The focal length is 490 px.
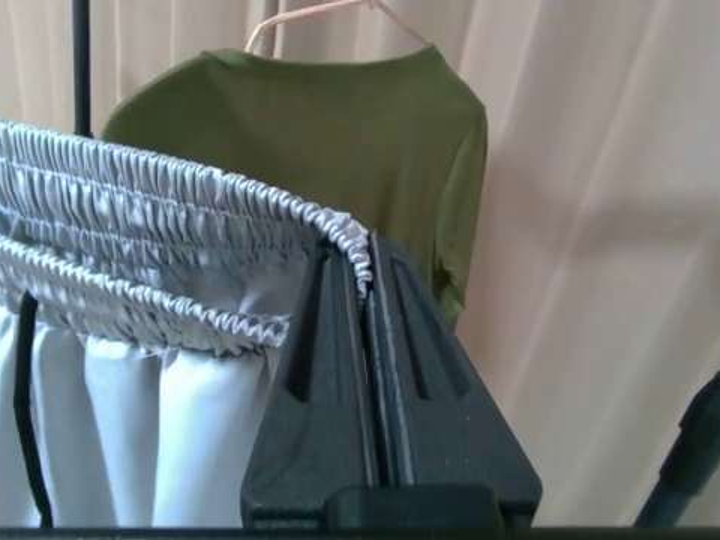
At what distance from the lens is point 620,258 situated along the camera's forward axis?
0.614m

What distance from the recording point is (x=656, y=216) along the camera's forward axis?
585 mm

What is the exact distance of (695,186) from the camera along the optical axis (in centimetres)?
56.0

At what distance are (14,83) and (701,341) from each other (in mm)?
1194

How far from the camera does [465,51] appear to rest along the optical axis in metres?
0.601

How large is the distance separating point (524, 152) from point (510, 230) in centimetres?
10.1

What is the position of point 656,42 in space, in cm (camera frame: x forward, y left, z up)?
(52.6, -30.7, 23.6)

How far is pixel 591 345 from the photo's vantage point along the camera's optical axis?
0.665 metres

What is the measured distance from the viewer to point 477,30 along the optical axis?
58.9 cm

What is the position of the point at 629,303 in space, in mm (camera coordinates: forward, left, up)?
(629, -333, -42)

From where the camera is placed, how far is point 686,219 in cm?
57.4

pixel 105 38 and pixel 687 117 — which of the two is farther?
pixel 105 38

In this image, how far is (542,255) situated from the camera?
648mm

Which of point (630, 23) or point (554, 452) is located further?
point (554, 452)

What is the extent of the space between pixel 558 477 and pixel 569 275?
1.064 feet

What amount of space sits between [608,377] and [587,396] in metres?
0.042

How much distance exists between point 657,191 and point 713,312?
159mm

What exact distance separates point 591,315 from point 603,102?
0.263 m

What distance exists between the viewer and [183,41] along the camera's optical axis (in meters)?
0.722

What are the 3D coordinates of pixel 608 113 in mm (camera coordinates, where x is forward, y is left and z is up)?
(566, -277, 176)
